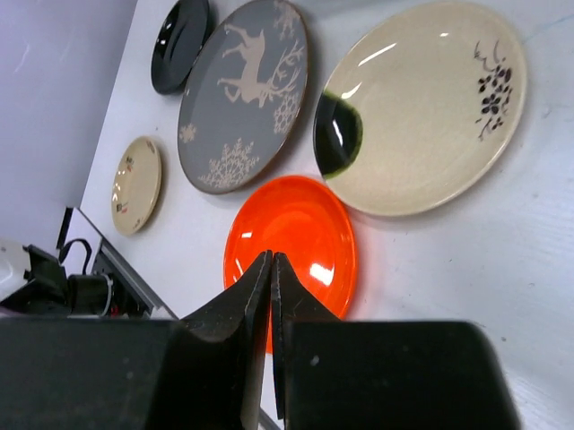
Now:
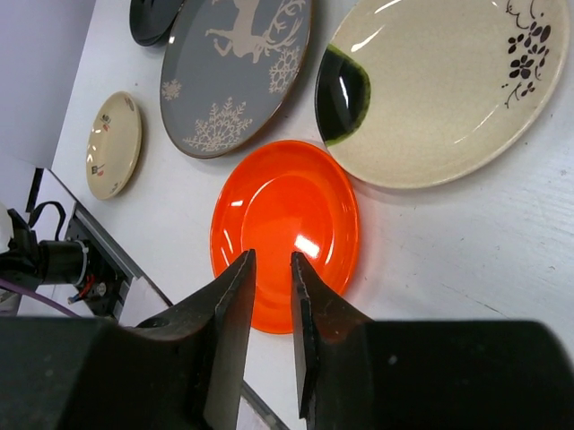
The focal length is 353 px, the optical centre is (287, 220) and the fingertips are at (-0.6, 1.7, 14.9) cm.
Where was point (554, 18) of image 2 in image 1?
[513, 62]
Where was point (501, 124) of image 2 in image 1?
[477, 155]
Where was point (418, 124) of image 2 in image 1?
[405, 157]
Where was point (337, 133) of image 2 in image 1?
[334, 167]
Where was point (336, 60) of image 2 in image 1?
[331, 103]
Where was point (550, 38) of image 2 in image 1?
[512, 79]
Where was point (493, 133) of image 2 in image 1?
[470, 163]
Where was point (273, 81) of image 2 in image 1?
[277, 122]
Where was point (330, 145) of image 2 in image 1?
[328, 179]
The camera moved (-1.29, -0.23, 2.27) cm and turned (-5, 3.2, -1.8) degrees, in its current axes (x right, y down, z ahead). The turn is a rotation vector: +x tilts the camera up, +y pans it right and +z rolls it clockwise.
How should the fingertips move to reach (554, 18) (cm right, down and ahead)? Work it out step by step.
Match in image 1: (513, 62)
Lens distortion: small
Corrected for the turn = (513, 62) rotated by (5, -3.2, 1.8) degrees = (500, 37)
Shift in x = 500 - 554 = -54 px
Pixels from centre = 500 - 287 = 213 px
Depth = (focal length * move right - pixels from centre * move ahead) / shift = (353 * (-1.29) - 213 * 2.27) / (-54) = (-455.37 - 483.51) / (-54) = -938.88 / (-54) = 17.4 cm
Right of the camera: about 13.4 cm
Down from the camera: about -10.1 cm
From the fingertips = (right, down, depth) - fingertips = (13.4, -10.1, 17.4) - (-0.6, 1.7, 14.9) = (14.0, -11.8, 2.5) cm
Would the fingertips close on that exact spot? no
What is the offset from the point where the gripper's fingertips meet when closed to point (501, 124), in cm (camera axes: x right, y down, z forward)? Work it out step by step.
Match in image 1: (477, 155)
Lens distortion: small
Corrected for the turn = (477, 155) rotated by (5, -3.2, 1.8) degrees = (458, 131)
Shift in x = 458 - 501 = -43 px
Pixels from centre = 458 - 287 = 171 px
Depth = (focal length * move right - pixels from centre * move ahead) / shift = (353 * (-1.29) - 171 * 2.27) / (-43) = (-455.37 - 388.17) / (-43) = -843.54 / (-43) = 19.6 cm
Right of the camera: about 12.1 cm
Down from the camera: about -5.4 cm
From the fingertips = (right, down, depth) - fingertips = (12.1, -5.4, 19.6) - (-0.6, 1.7, 14.9) = (12.7, -7.1, 4.7) cm
Would the fingertips close on that exact spot? no
